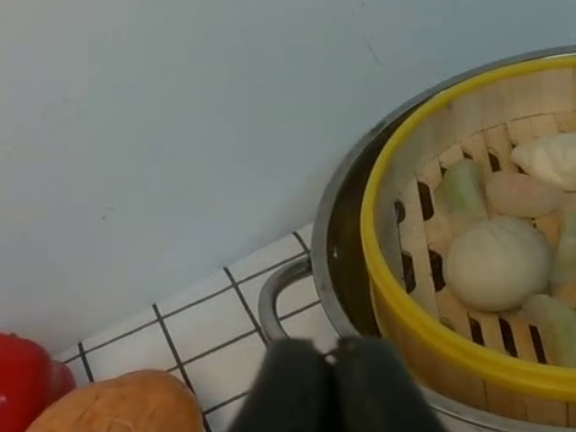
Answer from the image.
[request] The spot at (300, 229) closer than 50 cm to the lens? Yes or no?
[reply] No.
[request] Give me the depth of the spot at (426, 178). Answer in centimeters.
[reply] Depth: 57 cm.
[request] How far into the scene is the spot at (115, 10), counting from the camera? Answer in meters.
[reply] About 0.56 m from the camera.
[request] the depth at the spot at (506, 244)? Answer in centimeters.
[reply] Estimated at 50 cm.
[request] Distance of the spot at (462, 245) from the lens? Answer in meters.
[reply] 0.51 m.
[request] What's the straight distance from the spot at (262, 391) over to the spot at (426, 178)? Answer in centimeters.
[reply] Straight line: 48 cm.
